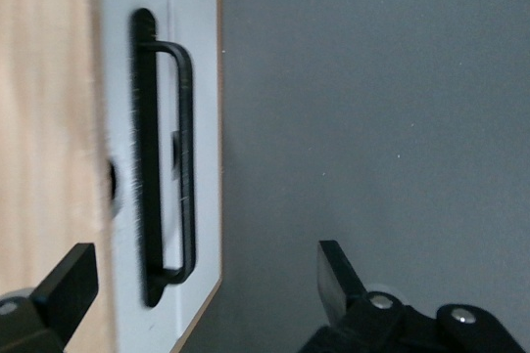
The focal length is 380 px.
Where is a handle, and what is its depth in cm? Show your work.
Pixel: (158, 276)
Edge pixels: (162, 41), (169, 284)
Apparent size = sqrt((169 - 162)**2 + (284 - 41)**2) = 243 px
Physical size ~ 16.8 cm
Depth = focal length * physical size / apparent size = 380 * 16.8 / 243 = 26.3 cm
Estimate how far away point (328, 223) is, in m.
0.39
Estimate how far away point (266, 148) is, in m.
0.40
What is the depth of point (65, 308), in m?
0.12
